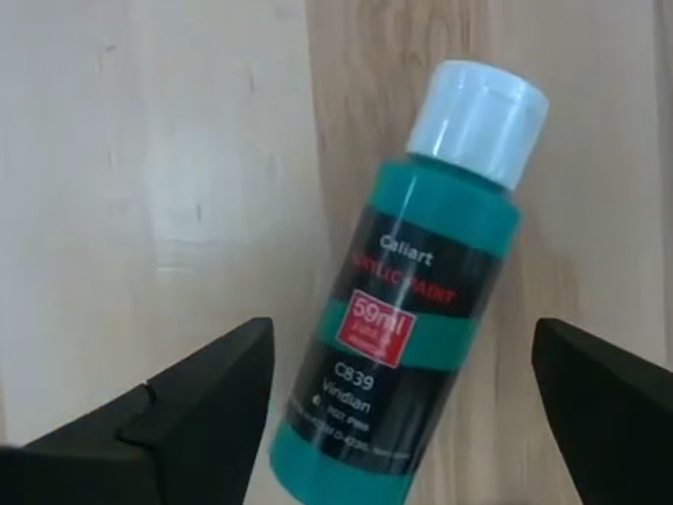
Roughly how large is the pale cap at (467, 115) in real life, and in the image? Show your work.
Actual span ≈ 2.5 cm
Opposite edges: (426, 100), (536, 141)
Span in the image = √((536 - 426)² + (141 - 100)²) = 117 px
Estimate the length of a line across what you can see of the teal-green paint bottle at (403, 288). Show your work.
Actual span ≈ 3.0 cm
Opposite edges: (344, 265), (478, 318)
Span in the image = √((478 - 344)² + (318 - 265)²) = 144 px
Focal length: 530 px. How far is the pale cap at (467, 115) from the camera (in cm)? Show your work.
Depth = focal length × actual span / span in the image = 530 × 2.5 / 117 = 11.3 cm
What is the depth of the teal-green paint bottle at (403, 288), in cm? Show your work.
Depth = focal length × actual span / span in the image = 530 × 3.0 / 144 = 11.0 cm
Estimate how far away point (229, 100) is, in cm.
13.7
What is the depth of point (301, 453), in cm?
10.7
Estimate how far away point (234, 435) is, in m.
0.080
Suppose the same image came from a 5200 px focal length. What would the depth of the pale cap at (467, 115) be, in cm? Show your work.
Depth = focal length × actual span / span in the image = 5200 × 2.5 / 117 = 111.1 cm
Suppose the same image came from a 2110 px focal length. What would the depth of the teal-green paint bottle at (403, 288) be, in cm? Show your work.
Depth = focal length × actual span / span in the image = 2110 × 3.0 / 144 = 44.0 cm
